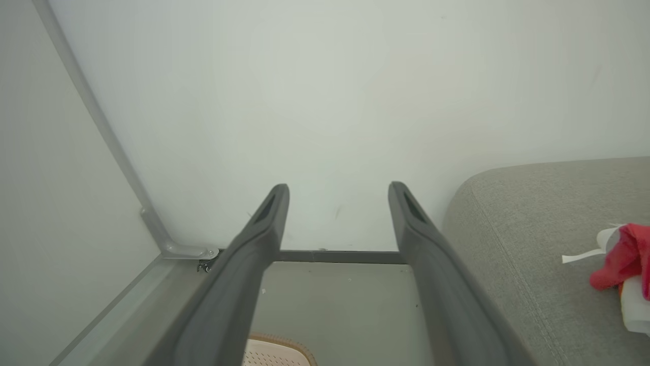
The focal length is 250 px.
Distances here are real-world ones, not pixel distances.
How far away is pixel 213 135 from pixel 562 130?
74.2 centimetres

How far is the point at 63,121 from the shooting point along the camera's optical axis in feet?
1.84

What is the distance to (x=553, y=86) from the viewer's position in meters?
0.43

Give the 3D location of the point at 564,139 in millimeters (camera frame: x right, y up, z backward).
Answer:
(453, 79, -464)

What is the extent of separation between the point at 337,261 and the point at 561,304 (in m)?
0.56

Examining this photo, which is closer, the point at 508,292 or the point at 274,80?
the point at 508,292

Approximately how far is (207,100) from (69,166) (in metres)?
0.37

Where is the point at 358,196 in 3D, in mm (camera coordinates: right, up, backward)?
(82, -40, -626)

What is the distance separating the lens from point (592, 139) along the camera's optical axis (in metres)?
0.45

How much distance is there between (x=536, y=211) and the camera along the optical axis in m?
0.33

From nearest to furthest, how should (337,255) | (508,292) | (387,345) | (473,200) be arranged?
(508,292)
(473,200)
(387,345)
(337,255)

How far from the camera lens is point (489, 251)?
330 millimetres

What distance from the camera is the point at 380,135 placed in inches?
21.29

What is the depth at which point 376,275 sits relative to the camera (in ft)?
2.24

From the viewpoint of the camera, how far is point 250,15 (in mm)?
474

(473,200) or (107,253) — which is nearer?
(473,200)

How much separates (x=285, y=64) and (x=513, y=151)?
19.31 inches

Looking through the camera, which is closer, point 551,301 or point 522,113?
point 551,301

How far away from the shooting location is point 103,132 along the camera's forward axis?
0.65 meters

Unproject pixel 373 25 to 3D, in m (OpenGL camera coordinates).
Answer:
(0.085, 0.276, -0.445)

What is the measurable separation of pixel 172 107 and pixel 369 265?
65.9cm

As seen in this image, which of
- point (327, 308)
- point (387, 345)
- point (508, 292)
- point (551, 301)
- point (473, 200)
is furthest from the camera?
point (327, 308)

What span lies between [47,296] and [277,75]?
0.70 meters
